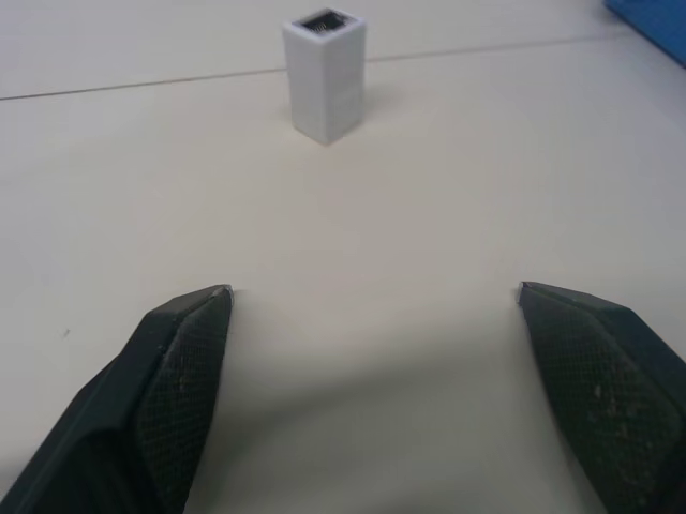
Seen from the camera, the white coupler at (325, 75) lies at a depth of 0.120 metres.
The direct distance between the spot at pixel (489, 286) and the white coupler at (325, 75) works out to 0.074 metres.
Along the camera's viewing axis, the spot at pixel (459, 460) is 0.081 metres out.
Subtracting the depth of the spot at pixel (173, 329) from that of the spot at pixel (442, 376) gives 0.021 metres.
Of the spot at pixel (489, 286) and the spot at pixel (351, 462), the shallower in depth is the spot at pixel (351, 462).
The camera sees the spot at pixel (502, 374) at a depth of 0.092 metres.
The distance from the spot at pixel (459, 460) to the spot at pixel (502, 374) is 0.022 metres.
